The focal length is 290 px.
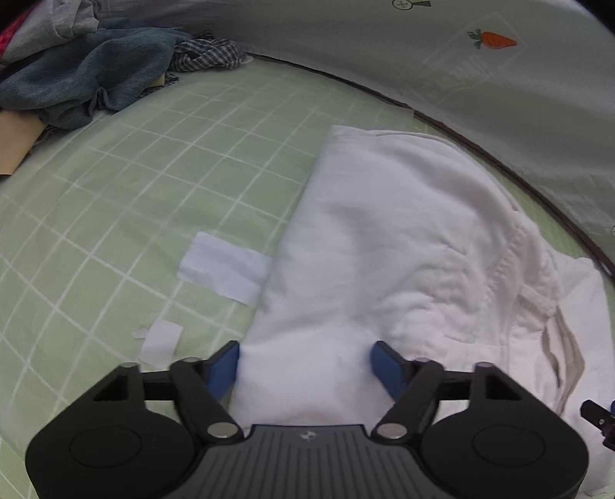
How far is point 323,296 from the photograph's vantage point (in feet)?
0.53

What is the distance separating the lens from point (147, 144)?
224 mm

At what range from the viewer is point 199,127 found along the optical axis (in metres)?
0.25

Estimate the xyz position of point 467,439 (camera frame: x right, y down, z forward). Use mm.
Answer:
(37, 37, 50)

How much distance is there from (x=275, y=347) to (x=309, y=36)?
0.45m

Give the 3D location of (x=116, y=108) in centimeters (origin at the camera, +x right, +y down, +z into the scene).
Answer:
(-22.2, -19.9, 23.3)

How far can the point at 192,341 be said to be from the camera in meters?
0.16

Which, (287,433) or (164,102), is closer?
(287,433)

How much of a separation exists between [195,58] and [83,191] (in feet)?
0.91

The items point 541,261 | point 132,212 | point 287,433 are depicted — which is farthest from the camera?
point 132,212

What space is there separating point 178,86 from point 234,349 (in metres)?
0.35

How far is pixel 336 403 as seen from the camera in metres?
0.14

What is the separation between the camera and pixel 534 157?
340mm

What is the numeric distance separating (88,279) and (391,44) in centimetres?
47.1

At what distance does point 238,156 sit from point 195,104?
0.12 metres

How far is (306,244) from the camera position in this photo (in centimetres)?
17.1

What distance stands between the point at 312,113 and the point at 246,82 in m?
0.11

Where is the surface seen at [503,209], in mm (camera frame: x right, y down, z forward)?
(134, -47, 156)

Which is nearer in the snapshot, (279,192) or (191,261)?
(191,261)

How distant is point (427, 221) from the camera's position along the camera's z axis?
0.17 m

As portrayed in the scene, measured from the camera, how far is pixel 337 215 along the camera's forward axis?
17.5 cm

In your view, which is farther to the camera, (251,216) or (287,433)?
(251,216)

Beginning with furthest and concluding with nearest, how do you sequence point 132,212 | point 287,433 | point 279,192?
point 279,192 → point 132,212 → point 287,433
